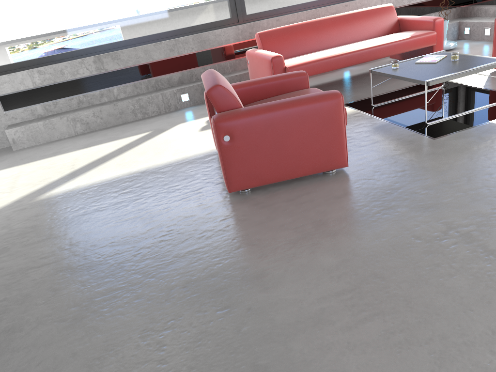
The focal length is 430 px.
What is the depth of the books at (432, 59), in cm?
479.6
